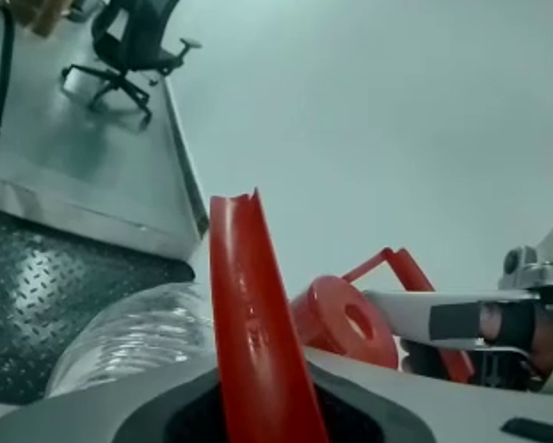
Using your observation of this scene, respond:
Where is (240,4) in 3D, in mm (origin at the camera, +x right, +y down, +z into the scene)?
(-252, -1681, 1728)

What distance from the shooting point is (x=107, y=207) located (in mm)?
890

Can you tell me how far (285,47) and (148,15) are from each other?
28.64 inches

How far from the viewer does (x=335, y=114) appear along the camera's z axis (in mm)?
877

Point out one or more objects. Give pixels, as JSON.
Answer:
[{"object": "red handle", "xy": [255, 342]}]

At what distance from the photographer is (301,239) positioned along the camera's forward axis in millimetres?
829

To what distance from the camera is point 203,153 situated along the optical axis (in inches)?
55.10

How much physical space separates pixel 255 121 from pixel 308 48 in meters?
0.409

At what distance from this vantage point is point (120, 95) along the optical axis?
164.1 cm

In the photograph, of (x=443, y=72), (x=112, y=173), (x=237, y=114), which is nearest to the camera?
(x=443, y=72)

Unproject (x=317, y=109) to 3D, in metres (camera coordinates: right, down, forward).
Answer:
(0.153, -0.409, 0.937)

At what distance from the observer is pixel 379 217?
0.680m

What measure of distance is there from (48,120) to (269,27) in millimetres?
1269

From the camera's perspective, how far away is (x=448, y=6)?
2.168 ft

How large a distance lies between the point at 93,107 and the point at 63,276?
3.565ft

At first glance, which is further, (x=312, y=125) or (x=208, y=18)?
(x=208, y=18)

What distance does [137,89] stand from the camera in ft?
5.390

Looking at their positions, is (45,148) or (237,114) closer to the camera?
(45,148)
